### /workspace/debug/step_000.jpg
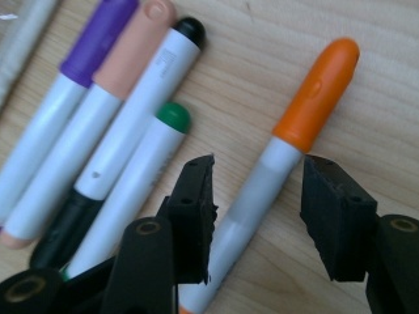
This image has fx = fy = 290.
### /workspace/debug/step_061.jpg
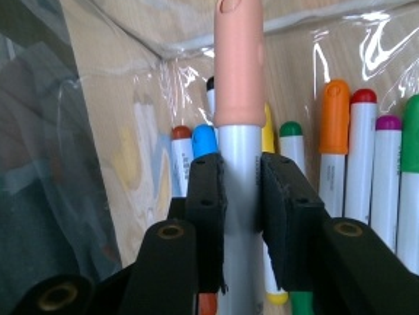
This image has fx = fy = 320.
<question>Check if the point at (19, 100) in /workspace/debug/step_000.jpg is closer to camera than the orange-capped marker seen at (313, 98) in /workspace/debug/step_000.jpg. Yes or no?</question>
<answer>no</answer>
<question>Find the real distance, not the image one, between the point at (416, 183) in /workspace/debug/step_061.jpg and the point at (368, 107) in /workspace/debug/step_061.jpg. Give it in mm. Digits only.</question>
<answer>53</answer>
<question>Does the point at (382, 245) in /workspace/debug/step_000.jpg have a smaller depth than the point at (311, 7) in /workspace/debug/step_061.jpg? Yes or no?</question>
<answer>yes</answer>
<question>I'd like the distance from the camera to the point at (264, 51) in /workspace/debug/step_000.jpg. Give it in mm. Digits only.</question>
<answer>125</answer>
